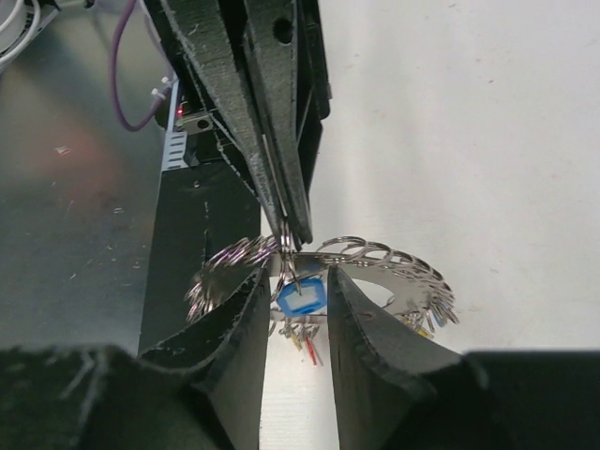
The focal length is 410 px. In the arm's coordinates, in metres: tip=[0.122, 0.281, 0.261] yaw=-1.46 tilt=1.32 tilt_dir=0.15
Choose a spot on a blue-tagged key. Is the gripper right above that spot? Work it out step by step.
Blue-tagged key: pixel (302, 295)
Spot straight below the gripper: (308, 293)
Gap right in the image ≈ -0.004 m
Gap up in the image ≈ -0.001 m
Image right, in the arm's axes = (cos(yaw), sin(yaw)) = (cos(-1.46), sin(-1.46)) = (0.111, -0.994)
Image up, in the arm's axes = (-sin(yaw), cos(yaw)) = (0.994, 0.111)
Move = gap right × image right + gap up × image up = -0.004 × (0.111, -0.994) + (-0.001) × (0.994, 0.111) = (-0.001, 0.004) m
Goal = tip + move = (0.122, 0.281) + (-0.001, 0.004) = (0.121, 0.285) m
Length of the move = √((-0.001)² + 0.004²) = 0.004 m
Lined up (within 0.02 m)? 0.004 < 0.02, so yes
